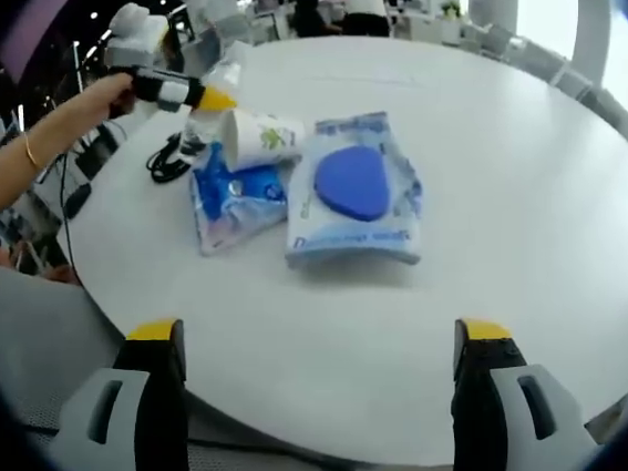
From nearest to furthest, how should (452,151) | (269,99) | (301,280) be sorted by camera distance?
1. (301,280)
2. (452,151)
3. (269,99)

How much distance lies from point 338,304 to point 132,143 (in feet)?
2.073

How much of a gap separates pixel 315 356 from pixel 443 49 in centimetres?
104.3

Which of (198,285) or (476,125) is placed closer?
(198,285)

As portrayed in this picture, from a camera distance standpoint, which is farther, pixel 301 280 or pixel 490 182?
pixel 490 182

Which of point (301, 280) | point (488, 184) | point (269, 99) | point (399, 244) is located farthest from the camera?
point (269, 99)

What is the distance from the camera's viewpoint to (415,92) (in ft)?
1.178

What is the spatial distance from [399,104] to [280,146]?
0.788 feet

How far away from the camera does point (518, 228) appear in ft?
0.599

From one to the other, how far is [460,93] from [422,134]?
0.229 metres

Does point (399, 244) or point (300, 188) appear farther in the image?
point (300, 188)

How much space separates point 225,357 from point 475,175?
326 millimetres

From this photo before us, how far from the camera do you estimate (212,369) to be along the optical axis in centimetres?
15.9

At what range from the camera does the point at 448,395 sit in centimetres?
12.3

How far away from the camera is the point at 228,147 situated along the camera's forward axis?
230 mm

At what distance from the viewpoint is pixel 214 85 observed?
219 millimetres

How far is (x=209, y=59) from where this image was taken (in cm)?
233.1

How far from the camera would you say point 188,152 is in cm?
26.4

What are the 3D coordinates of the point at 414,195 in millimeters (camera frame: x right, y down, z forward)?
(98, -38, 211)

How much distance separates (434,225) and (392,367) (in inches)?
5.30

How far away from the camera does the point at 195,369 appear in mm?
159

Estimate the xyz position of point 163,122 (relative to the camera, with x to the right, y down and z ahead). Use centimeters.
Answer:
(-39.1, -28.4, 46.2)

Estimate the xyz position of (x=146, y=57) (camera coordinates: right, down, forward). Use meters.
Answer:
(-0.177, -0.182, 0.142)
